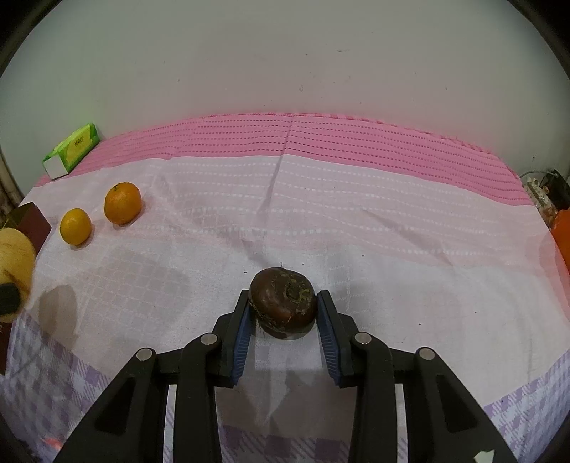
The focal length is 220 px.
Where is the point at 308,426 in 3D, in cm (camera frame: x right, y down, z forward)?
(1.2, 9.0, 7.9)

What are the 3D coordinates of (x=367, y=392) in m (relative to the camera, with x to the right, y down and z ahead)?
(0.024, 0.044, 0.050)

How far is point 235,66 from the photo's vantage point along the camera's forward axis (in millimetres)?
257

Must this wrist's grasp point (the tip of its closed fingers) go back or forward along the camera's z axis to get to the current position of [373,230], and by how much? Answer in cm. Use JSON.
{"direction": "forward", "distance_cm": 2.8}

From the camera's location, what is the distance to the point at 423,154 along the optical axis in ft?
0.807

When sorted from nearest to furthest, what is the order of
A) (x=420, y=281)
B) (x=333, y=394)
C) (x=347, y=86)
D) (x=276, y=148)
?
1. (x=333, y=394)
2. (x=420, y=281)
3. (x=276, y=148)
4. (x=347, y=86)

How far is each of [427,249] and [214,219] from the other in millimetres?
169

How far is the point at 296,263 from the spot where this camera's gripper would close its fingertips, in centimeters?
2.5

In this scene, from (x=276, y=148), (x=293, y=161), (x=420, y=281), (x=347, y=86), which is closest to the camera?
(x=420, y=281)

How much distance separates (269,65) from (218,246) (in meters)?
0.296

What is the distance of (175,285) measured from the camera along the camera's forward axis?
0.425ft

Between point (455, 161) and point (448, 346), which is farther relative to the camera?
point (455, 161)

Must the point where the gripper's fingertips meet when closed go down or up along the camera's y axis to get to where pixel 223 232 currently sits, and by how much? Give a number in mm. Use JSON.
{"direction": "up", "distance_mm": 44}

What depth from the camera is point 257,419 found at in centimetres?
8.1

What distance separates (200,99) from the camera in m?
0.299

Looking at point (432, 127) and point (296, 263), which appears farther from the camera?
point (432, 127)

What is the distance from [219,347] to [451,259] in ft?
0.578

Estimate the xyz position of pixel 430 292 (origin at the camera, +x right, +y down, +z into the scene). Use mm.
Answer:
(100, 34, 123)

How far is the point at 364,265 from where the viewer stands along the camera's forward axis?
13.7 cm

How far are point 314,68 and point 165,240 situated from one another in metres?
0.314

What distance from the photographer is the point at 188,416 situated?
0.041m

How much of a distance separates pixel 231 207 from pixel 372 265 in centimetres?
11.5

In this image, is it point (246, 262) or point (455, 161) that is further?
point (455, 161)

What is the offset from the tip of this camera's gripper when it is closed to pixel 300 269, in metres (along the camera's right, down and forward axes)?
(0.009, -0.020, 0.002)

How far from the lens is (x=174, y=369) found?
0.062 m

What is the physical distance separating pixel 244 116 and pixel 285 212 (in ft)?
0.764

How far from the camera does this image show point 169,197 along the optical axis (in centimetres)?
18.5
